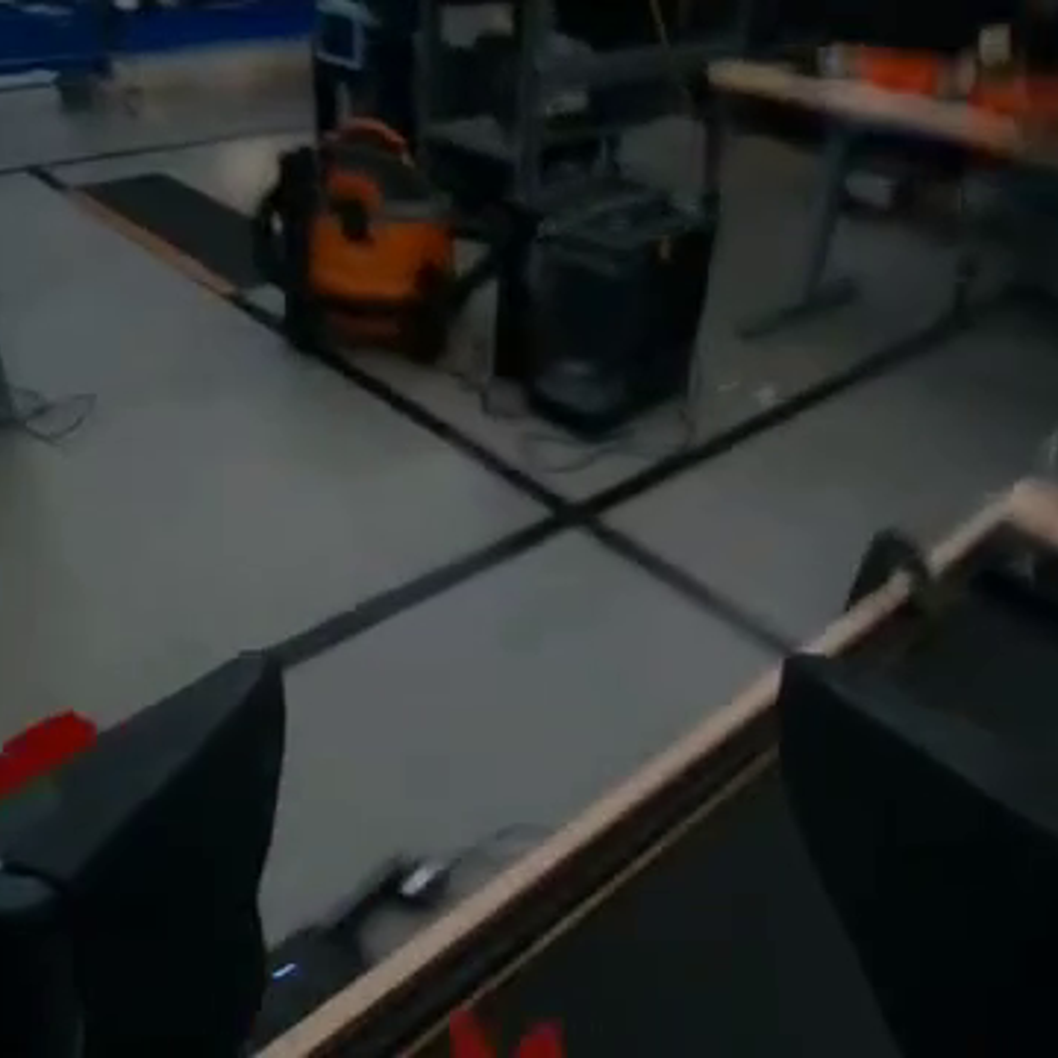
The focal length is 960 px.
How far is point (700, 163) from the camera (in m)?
4.072
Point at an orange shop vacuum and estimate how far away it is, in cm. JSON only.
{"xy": [354, 218], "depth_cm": 291.0}
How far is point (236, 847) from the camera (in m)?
0.089
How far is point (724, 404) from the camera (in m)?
2.916
